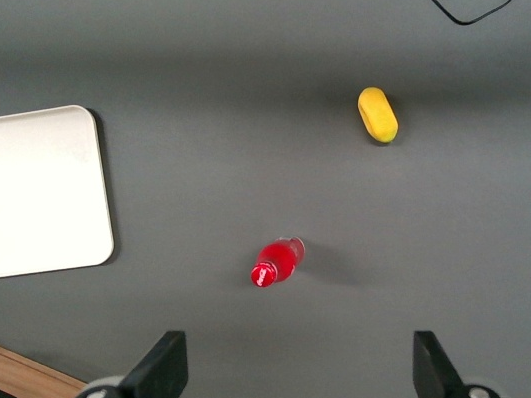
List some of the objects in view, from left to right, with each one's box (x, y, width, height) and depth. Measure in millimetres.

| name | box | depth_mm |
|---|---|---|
| red bottle | [251, 237, 54, 50] | 508 |
| yellow object | [358, 87, 40, 56] | 574 |

